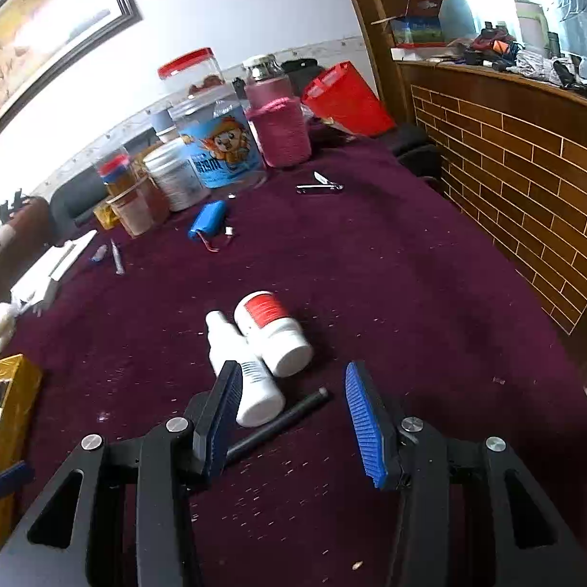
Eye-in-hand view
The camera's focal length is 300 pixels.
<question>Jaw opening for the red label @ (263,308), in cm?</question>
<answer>About 2.1 cm</answer>
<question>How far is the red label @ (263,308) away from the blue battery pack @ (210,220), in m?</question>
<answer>About 0.205 m</answer>
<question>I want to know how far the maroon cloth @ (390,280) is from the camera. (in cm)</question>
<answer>About 22.3 cm</answer>
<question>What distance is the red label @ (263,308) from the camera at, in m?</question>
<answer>About 0.195 m</answer>
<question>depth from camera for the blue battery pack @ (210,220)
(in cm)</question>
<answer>About 35.1 cm</answer>
